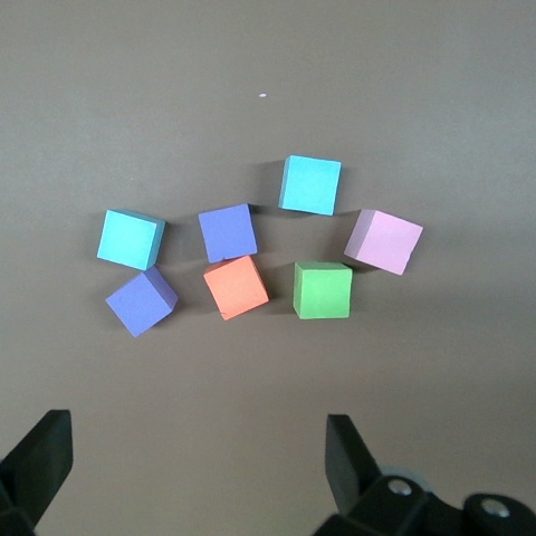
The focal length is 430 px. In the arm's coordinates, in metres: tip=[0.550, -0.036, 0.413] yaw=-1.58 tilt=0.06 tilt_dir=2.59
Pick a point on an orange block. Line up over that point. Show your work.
Orange block: pixel (235, 281)
Going straight down, the gripper lands at: (227, 283)
Error right in the image ≈ 0.009 m
Error up in the image ≈ 0.002 m
Image right, in the arm's axes = (cos(yaw), sin(yaw)) = (cos(-1.58), sin(-1.58)) = (-0.009, -1.000)
Image up, in the arm's axes = (-sin(yaw), cos(yaw)) = (1.000, -0.009)
Move = error right · image right + error up · image up = 0.009 · (-0.009, -1.000) + 0.002 · (1.000, -0.009) = (0.002, -0.009) m
Target = tip + move = (0.550, -0.036) + (0.002, -0.009) = (0.552, -0.045) m
Length of the move = √(0.002² + (-0.009)²) = 0.009 m
Already lined up (within 0.02 m)? 0.009 < 0.02, so yes
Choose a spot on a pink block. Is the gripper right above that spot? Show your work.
Pink block: pixel (383, 240)
Going straight down, the gripper lands at: (227, 283)
Error right in the image ≈ 0.185 m
Error up in the image ≈ 0.050 m
Image right, in the arm's axes = (cos(yaw), sin(yaw)) = (cos(-1.58), sin(-1.58)) = (-0.009, -1.000)
Image up, in the arm's axes = (-sin(yaw), cos(yaw)) = (1.000, -0.009)
Move = error right · image right + error up · image up = 0.185 · (-0.009, -1.000) + 0.050 · (1.000, -0.009) = (0.048, -0.185) m
Target = tip + move = (0.550, -0.036) + (0.048, -0.185) = (0.598, -0.221) m
Length of the move = √(0.048² + (-0.185)²) = 0.191 m
Lined up (within 0.02 m)? 0.191 ≥ 0.02, so no
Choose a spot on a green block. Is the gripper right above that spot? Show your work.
Green block: pixel (324, 284)
Going straight down, the gripper lands at: (227, 283)
Error right in the image ≈ 0.116 m
Error up in the image ≈ -0.002 m
Image right, in the arm's axes = (cos(yaw), sin(yaw)) = (cos(-1.58), sin(-1.58)) = (-0.009, -1.000)
Image up, in the arm's axes = (-sin(yaw), cos(yaw)) = (1.000, -0.009)
Move = error right · image right + error up · image up = 0.116 · (-0.009, -1.000) + (-0.002) · (1.000, -0.009) = (-0.003, -0.116) m
Target = tip + move = (0.550, -0.036) + (-0.003, -0.116) = (0.547, -0.152) m
Length of the move = √((-0.003)² + (-0.116)²) = 0.116 m
Lined up (within 0.02 m)? 0.116 ≥ 0.02, so no
